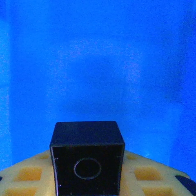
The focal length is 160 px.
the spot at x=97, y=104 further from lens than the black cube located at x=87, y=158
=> Yes.
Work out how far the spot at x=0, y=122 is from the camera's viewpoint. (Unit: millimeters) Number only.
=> 112
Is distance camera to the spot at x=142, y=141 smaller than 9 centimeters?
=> No.
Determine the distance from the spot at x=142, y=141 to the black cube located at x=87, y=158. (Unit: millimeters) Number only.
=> 67
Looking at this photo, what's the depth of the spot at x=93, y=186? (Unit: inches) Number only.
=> 3.0
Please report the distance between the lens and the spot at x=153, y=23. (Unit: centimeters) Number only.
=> 11.2
